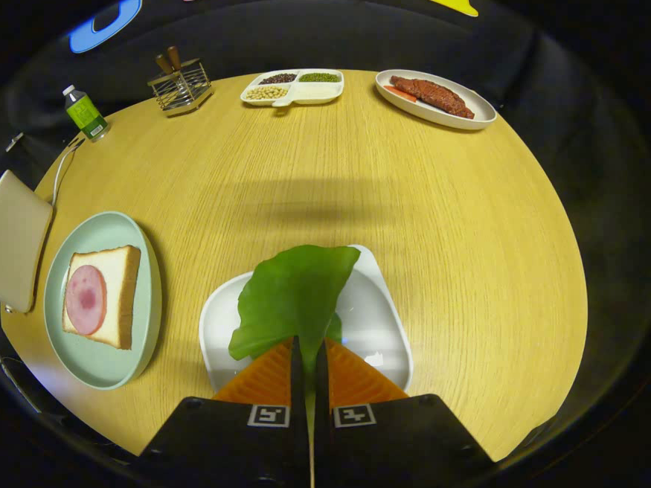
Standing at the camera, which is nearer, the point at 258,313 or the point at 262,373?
the point at 262,373

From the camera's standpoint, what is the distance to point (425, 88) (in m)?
0.286

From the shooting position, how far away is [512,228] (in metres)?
0.207

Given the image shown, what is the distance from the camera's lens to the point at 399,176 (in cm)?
23.7

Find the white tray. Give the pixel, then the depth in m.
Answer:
[384, 318], 0.162 m

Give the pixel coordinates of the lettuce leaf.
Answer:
(291,295)

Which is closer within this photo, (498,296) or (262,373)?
(262,373)

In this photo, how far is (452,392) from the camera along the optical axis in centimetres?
14.1

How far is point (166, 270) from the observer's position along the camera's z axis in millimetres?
195

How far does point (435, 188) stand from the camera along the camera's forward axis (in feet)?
0.754

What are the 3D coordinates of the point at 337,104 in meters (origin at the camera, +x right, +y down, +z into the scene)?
(0.021, -0.237, 0.307)

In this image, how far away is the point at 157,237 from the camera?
0.211m

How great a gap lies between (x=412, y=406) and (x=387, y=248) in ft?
0.496

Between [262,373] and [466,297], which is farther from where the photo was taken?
[466,297]

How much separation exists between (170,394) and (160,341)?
59 millimetres

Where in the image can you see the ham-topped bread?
(102, 295)

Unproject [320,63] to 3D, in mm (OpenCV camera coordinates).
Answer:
(-4, -485, 419)

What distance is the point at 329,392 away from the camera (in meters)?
0.083

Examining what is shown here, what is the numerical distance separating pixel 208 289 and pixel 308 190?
14.1cm

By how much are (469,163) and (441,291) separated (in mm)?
190
